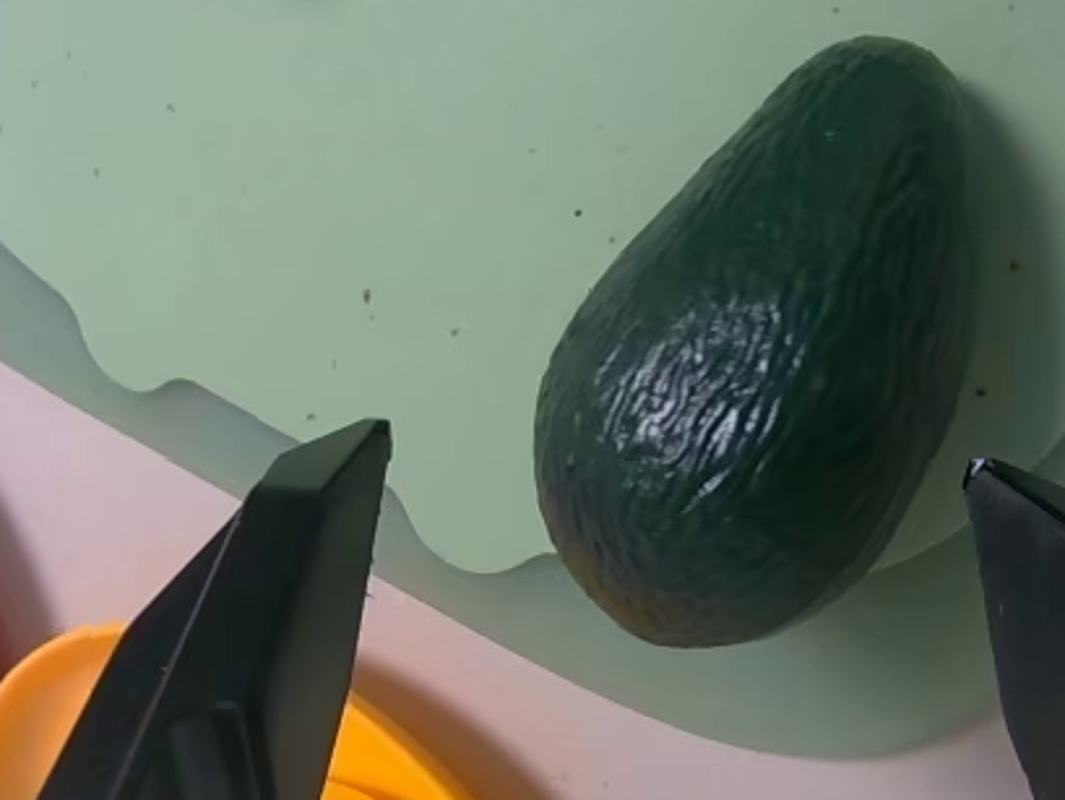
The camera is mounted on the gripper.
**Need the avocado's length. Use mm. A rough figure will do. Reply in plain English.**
It measures roughly 77 millimetres.

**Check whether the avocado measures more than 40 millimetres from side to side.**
yep

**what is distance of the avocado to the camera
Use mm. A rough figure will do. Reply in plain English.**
Somewhere near 124 millimetres.

